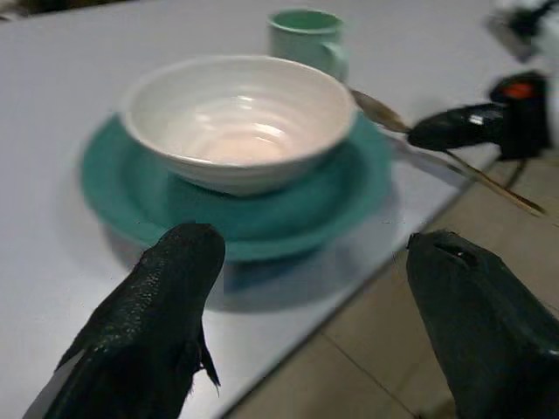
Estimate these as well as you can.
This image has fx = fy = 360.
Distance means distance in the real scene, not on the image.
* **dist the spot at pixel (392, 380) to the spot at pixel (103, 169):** 0.827 m
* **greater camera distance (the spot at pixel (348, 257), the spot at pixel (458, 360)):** the spot at pixel (348, 257)
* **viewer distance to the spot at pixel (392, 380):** 0.840 m
